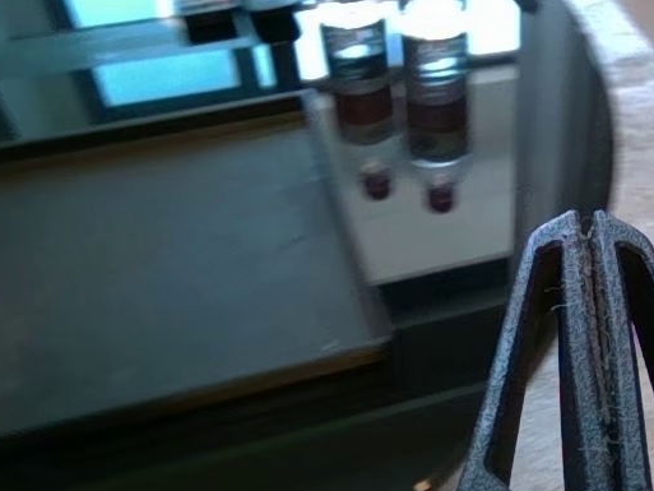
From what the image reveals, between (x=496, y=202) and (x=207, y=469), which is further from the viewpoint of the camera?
(x=496, y=202)

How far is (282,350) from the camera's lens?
433 mm

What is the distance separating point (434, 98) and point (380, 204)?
0.398 ft

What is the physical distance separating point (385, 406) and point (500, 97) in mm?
294

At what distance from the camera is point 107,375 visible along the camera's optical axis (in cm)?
43.6

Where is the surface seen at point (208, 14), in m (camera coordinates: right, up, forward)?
(-0.091, 0.186, 0.723)

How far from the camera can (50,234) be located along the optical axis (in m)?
0.520

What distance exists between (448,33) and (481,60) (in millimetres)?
34

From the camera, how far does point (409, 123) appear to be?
0.591m

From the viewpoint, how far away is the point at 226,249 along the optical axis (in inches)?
19.55

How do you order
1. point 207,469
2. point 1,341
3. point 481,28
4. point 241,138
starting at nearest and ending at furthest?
point 207,469 → point 1,341 → point 241,138 → point 481,28

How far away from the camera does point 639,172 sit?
1185 millimetres

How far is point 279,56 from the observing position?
0.671 metres

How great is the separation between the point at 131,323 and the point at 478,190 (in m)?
0.221

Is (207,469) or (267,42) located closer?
(207,469)

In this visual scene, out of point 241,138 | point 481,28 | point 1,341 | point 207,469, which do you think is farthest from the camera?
point 481,28

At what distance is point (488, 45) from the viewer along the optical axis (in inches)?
25.92

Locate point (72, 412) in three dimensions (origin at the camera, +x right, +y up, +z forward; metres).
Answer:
(-0.116, -0.079, 0.421)

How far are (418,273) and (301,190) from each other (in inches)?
3.76

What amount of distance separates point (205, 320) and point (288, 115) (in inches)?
8.05

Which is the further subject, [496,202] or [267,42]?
[267,42]

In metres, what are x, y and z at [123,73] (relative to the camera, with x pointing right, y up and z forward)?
(-0.145, 0.126, 0.672)

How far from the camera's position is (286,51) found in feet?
2.218
